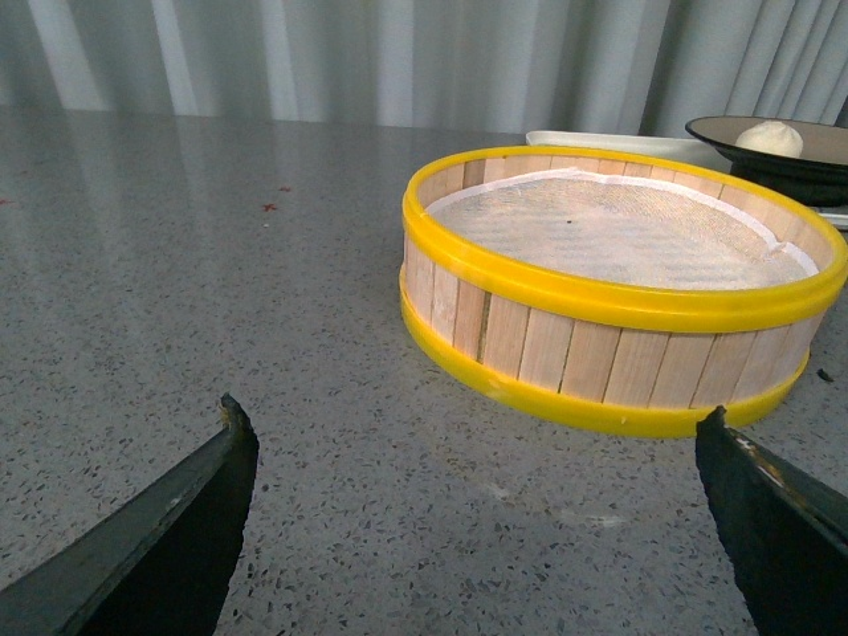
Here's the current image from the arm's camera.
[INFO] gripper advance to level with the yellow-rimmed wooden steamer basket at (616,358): 9.0 centimeters
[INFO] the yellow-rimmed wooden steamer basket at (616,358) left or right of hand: right
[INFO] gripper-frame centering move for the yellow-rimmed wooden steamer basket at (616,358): right: 6.5 centimeters; down: 4.2 centimeters
